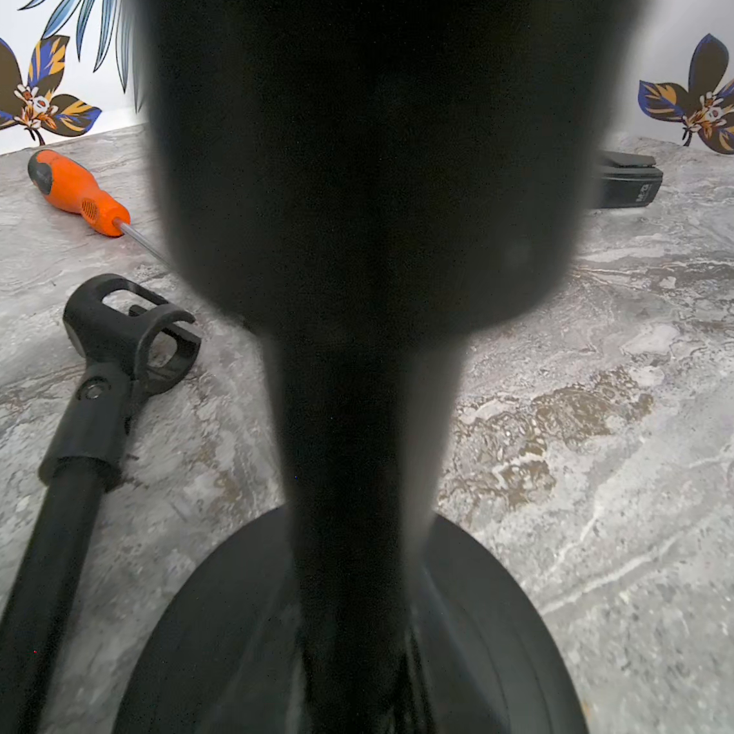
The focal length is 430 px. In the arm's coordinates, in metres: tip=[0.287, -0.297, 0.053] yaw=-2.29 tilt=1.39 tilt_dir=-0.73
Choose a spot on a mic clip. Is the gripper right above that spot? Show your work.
Mic clip: at (130, 334)
Spot straight below the gripper: (353, 653)
Error right in the picture ≈ -0.088 m
Error up in the picture ≈ 0.089 m
Picture right, in the arm's axes = (cos(yaw), sin(yaw)) = (cos(-2.29), sin(-2.29)) = (-0.659, -0.752)
Picture up, in the arm's axes = (-sin(yaw), cos(yaw)) = (0.752, -0.659)
Move = error right · picture right + error up · picture up = -0.088 · (-0.659, -0.752) + 0.089 · (0.752, -0.659) = (0.125, 0.008) m
Goal = tip + move = (0.287, -0.297) + (0.125, 0.008) = (0.412, -0.289) m
Distance to move = √(0.125² + 0.008²) = 0.125 m
Lined up (within 0.02 m)? 0.125 ≥ 0.02, so no
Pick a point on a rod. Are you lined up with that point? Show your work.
Rod: at (62, 509)
Spot straight below the gripper: (353, 653)
Error right in the picture ≈ -0.089 m
Error up in the picture ≈ 0.029 m
Picture right, in the arm's axes = (cos(yaw), sin(yaw)) = (cos(-2.29), sin(-2.29)) = (-0.659, -0.752)
Picture up, in the arm's axes = (-sin(yaw), cos(yaw)) = (0.752, -0.659)
Move = error right · picture right + error up · picture up = -0.089 · (-0.659, -0.752) + 0.029 · (0.752, -0.659) = (0.080, 0.048) m
Goal = tip + move = (0.287, -0.297) + (0.080, 0.048) = (0.367, -0.249) m
Distance to move = √(0.080² + 0.048²) = 0.093 m
Lined up (within 0.02 m)? 0.093 ≥ 0.02, so no
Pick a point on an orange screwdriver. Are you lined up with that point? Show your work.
Orange screwdriver: at (77, 190)
Spot straight below the gripper: (353, 653)
Error right in the picture ≈ -0.185 m
Error up in the picture ≈ 0.237 m
Picture right, in the arm's axes = (cos(yaw), sin(yaw)) = (cos(-2.29), sin(-2.29)) = (-0.659, -0.752)
Picture up, in the arm's axes = (-sin(yaw), cos(yaw)) = (0.752, -0.659)
Move = error right · picture right + error up · picture up = -0.185 · (-0.659, -0.752) + 0.237 · (0.752, -0.659) = (0.300, -0.017) m
Goal = tip + move = (0.287, -0.297) + (0.300, -0.017) = (0.587, -0.314) m
Distance to move = √(0.300² + (-0.017)²) = 0.300 m
Lined up (within 0.02 m)? 0.300 ≥ 0.02, so no
